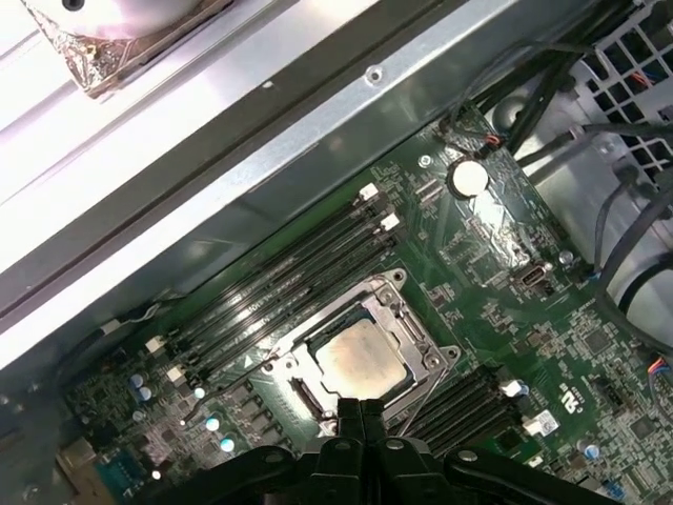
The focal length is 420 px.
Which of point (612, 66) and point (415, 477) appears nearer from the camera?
point (415, 477)

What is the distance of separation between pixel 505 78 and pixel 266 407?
24.9 centimetres

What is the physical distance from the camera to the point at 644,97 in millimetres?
218

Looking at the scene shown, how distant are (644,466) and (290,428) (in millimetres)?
211

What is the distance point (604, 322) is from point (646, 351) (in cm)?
3.0

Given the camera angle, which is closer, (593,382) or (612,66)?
(612,66)

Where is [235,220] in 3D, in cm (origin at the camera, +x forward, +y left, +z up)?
(16.8, 4.0, 1.5)

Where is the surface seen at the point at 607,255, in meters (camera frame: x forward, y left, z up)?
(0.257, -0.170, 0.001)

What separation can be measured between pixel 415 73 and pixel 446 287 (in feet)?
0.54

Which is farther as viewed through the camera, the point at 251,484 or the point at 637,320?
the point at 637,320

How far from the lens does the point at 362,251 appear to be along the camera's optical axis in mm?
246

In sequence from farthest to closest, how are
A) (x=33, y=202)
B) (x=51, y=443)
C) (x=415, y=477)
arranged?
(x=33, y=202), (x=51, y=443), (x=415, y=477)

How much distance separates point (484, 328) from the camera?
24.6 centimetres

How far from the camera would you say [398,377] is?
239 millimetres

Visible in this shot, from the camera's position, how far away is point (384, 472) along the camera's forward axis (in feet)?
0.34

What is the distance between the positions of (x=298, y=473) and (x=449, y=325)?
159 mm

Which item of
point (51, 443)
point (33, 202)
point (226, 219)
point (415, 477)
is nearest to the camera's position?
point (415, 477)

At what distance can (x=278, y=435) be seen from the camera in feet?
0.80

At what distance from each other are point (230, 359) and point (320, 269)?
0.07 meters

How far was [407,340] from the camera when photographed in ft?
0.79

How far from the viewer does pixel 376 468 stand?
110 mm

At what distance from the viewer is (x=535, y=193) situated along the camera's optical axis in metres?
0.24

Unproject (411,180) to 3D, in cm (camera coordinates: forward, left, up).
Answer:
(24.6, -4.6, 4.5)
